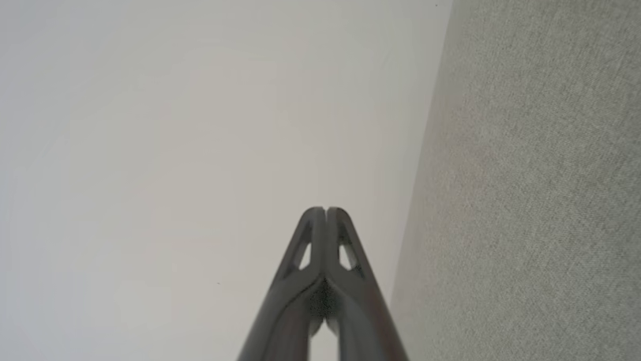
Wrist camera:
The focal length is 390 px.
Operator: Using depth, how far is the surface at (220, 29) from the surface at (585, 2) (inches)?
Robot: 19.3
Operator: Checking: how far is the surface at (45, 268) from my camera right now (inches)?
Robot: 28.5
Operator: distance from camera to the surface at (585, 2) (inches)?
Robot: 6.7
